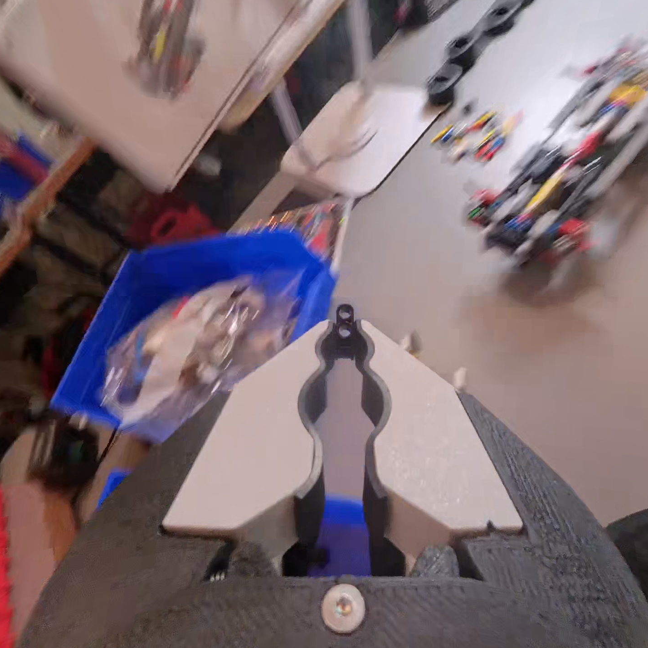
The tiny black connector near 344,320 and point 625,481 are 23 centimeters apart.
Between the tiny black connector near 344,320 and point 12,373, the one that lies farther from the camera is point 12,373.
Point 29,167 lies at a distance from point 250,168 of about 105 centimeters.
As far as I can tell, point 512,187 is 30 centimeters from the camera.
The distance from the camera to point 29,167 comes out to 135 centimeters.
